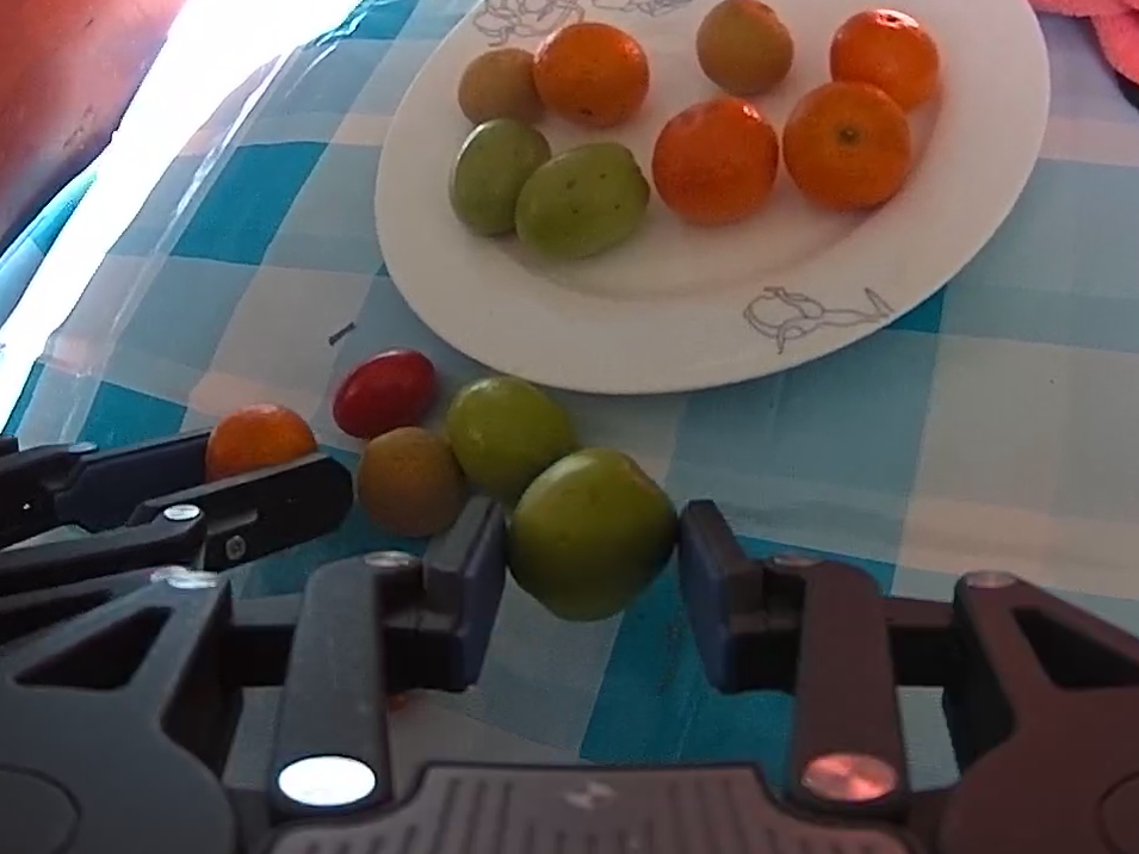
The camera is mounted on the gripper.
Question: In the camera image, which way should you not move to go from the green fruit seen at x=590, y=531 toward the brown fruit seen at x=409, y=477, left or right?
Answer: right

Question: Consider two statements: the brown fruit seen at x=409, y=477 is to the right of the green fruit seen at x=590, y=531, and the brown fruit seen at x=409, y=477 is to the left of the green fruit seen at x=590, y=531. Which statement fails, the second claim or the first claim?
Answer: the first claim

